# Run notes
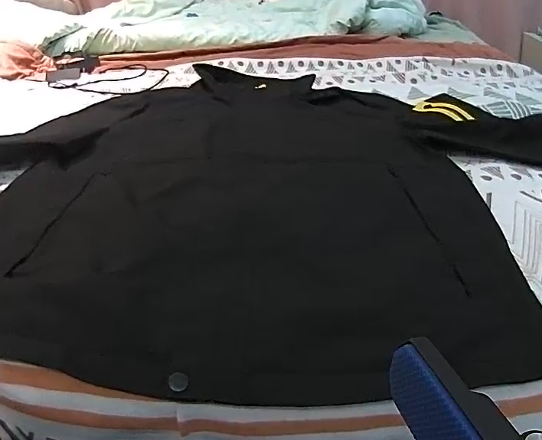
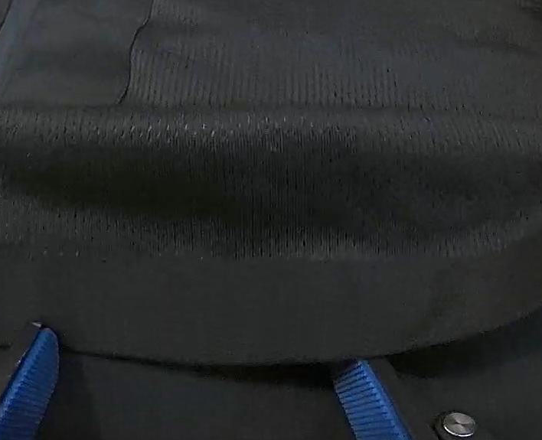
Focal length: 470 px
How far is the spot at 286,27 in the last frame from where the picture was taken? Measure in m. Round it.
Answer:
0.16 metres
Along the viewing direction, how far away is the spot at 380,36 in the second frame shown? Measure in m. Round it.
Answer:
0.16 metres
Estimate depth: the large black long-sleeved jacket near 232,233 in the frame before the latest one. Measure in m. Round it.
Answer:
0.49 metres
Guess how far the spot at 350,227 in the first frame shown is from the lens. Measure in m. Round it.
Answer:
0.49 metres
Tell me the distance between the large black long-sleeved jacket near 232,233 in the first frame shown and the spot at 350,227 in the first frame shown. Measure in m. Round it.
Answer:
0.12 metres
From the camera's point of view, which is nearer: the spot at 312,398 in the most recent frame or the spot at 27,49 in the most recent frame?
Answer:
the spot at 312,398 in the most recent frame
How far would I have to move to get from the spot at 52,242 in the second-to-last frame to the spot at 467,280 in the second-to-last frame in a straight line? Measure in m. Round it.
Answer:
0.43 metres
